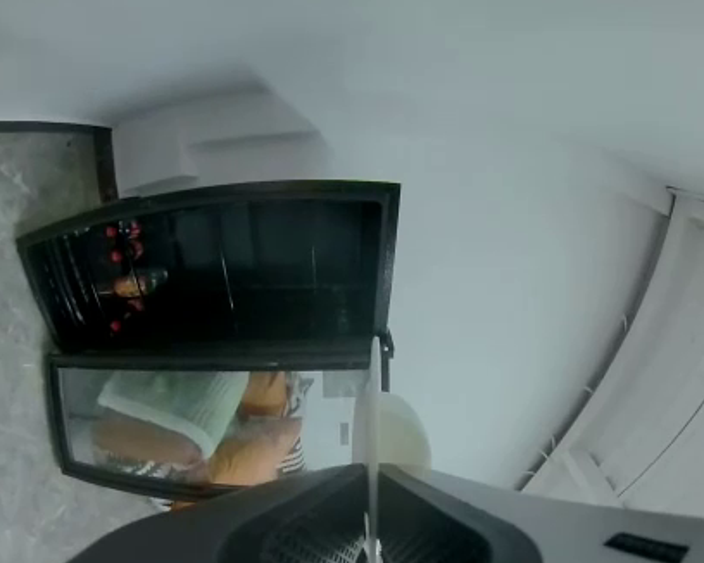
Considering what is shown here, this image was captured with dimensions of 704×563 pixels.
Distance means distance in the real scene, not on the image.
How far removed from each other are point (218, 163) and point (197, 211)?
197 millimetres

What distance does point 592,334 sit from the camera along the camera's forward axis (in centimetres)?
115.4

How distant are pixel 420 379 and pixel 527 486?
202.7 cm

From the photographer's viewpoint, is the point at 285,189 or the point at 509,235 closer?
the point at 285,189

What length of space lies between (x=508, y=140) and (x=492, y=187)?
181 millimetres

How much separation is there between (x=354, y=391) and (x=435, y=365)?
2.493 ft

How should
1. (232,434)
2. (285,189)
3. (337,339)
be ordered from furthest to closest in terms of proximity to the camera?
(232,434), (337,339), (285,189)

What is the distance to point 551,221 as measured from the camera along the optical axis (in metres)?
0.93

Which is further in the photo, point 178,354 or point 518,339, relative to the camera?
point 518,339

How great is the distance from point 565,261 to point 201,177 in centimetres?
150.4

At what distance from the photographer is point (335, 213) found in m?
0.77

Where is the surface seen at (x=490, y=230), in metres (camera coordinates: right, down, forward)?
(0.531, -0.215, 0.946)

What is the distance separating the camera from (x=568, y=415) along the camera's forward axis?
4.631 ft

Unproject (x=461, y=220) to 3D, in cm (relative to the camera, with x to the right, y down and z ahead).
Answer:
(40.0, -23.9, 93.2)

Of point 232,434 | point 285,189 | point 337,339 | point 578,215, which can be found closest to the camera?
point 285,189

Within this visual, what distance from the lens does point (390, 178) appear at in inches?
34.43

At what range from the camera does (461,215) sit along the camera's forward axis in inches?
36.41

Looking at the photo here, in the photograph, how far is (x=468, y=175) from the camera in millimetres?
874

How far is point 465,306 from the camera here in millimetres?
1062

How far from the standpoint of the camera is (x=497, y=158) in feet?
2.78

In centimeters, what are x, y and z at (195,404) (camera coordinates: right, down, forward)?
(-42.4, 30.8, 59.2)

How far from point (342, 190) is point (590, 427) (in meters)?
2.27

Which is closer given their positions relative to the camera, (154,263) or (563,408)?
(154,263)
